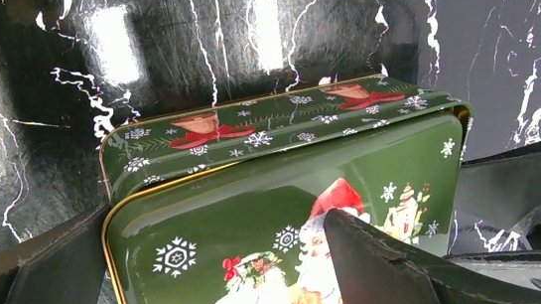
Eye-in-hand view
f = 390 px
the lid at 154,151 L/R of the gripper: left
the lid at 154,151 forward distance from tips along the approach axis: 18 millimeters
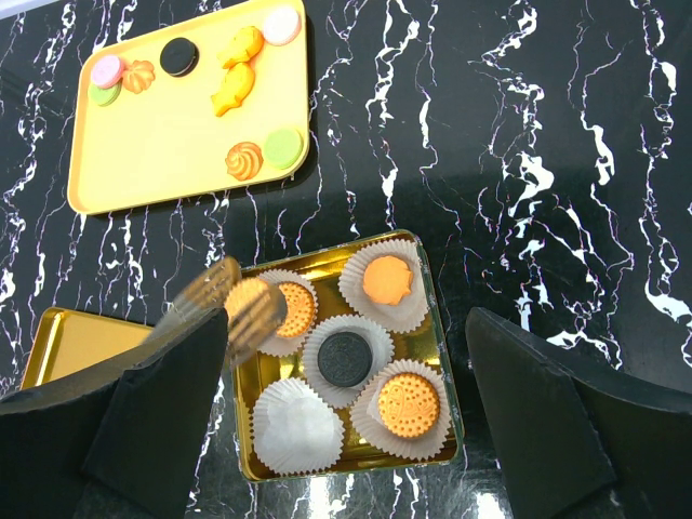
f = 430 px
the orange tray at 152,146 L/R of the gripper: left
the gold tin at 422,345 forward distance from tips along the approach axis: 90 millimeters
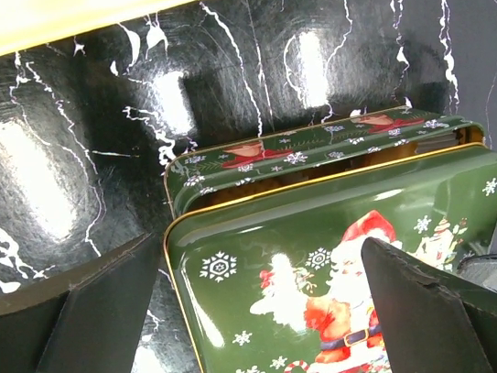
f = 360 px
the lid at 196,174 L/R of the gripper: left
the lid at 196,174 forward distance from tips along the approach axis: 32 millimeters
